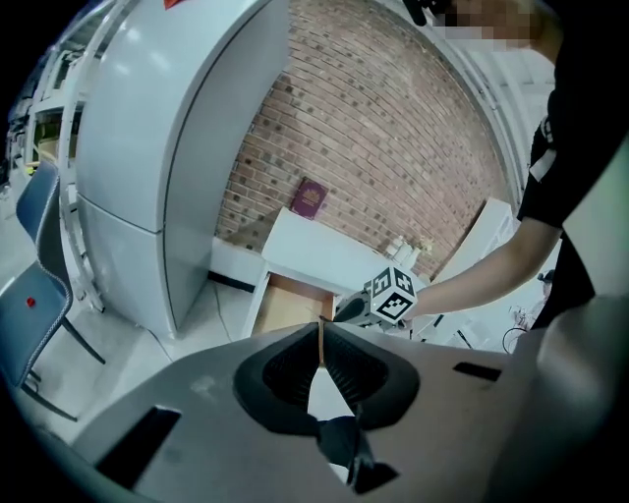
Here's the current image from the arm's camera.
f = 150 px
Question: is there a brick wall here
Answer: yes

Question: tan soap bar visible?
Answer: no

